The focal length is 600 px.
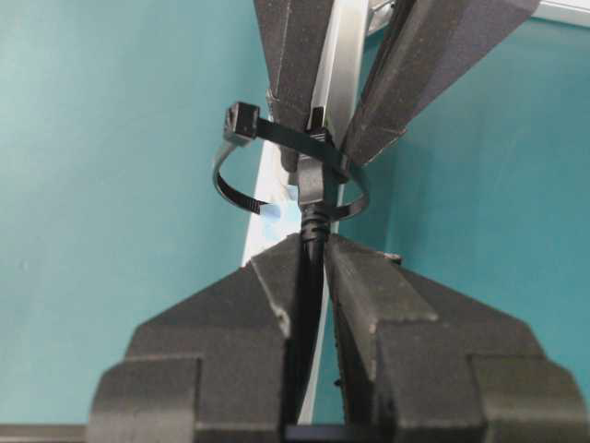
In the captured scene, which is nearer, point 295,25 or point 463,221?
point 295,25

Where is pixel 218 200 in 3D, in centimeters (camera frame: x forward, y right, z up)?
(22.5, -2.7, 1.1)

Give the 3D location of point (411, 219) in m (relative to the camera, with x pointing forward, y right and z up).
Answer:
(0.228, 0.046, 0.004)

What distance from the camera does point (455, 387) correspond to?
0.229ft

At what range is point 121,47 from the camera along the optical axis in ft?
0.802

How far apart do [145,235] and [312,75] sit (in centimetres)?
10.7

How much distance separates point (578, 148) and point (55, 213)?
20.6 centimetres

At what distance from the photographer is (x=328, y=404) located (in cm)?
20.4

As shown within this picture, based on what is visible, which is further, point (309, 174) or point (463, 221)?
point (463, 221)

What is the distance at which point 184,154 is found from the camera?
231 millimetres

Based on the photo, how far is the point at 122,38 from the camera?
0.806 ft

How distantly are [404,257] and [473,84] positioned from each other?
0.273 feet

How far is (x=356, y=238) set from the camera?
0.223 metres

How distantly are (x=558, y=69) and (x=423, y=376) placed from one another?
22.5 cm

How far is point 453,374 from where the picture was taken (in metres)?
0.072

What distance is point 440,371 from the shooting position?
0.237 feet

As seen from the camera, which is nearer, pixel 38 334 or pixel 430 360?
pixel 430 360

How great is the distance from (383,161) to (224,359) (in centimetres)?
17.3

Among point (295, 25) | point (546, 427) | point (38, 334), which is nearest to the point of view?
point (546, 427)

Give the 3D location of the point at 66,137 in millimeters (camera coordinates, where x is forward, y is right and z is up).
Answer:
(229, -86, 35)

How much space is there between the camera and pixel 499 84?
25.1cm

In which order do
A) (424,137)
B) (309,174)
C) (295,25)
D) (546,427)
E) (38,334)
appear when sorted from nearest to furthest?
(546,427), (295,25), (309,174), (38,334), (424,137)

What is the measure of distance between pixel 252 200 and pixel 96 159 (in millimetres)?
79
